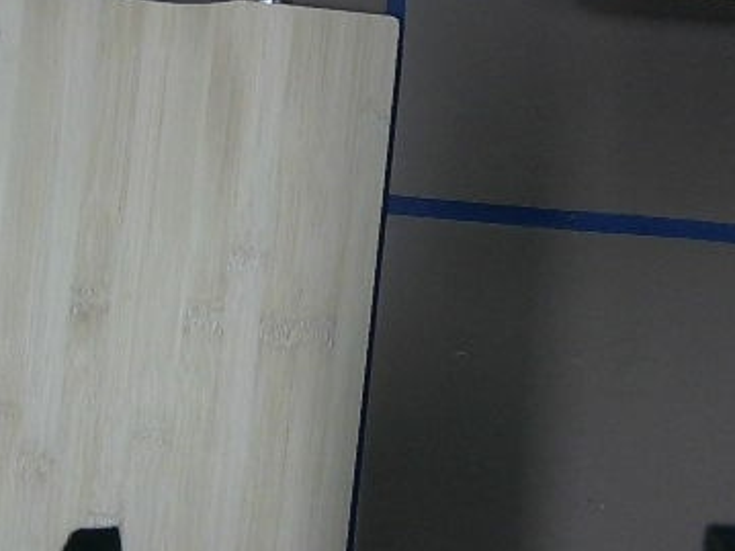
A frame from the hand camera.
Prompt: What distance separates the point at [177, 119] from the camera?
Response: Approx. 46.3 centimeters

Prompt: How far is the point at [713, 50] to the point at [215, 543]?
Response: Approx. 35.8 centimeters

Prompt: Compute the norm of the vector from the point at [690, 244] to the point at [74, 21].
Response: Approx. 33.2 centimeters

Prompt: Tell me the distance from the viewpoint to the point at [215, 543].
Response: Approx. 49.2 centimeters

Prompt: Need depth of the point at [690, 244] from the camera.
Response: Approx. 49.7 centimeters

